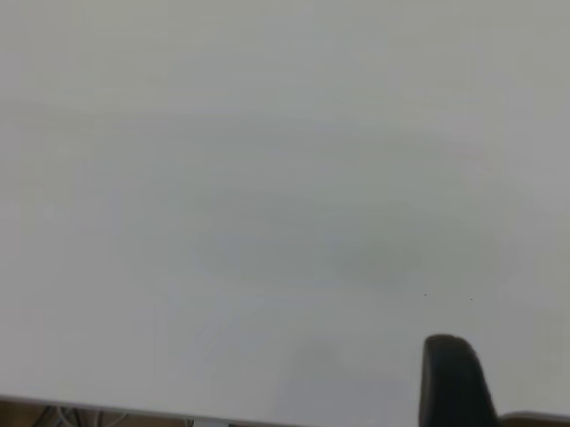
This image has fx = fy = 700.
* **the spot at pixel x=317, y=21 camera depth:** 61 cm
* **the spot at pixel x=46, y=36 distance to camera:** 62 cm
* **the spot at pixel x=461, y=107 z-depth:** 56 cm
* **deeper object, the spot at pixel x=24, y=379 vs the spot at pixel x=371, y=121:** The spot at pixel x=371, y=121
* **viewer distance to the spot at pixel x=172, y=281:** 51 cm
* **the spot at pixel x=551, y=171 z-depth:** 53 cm
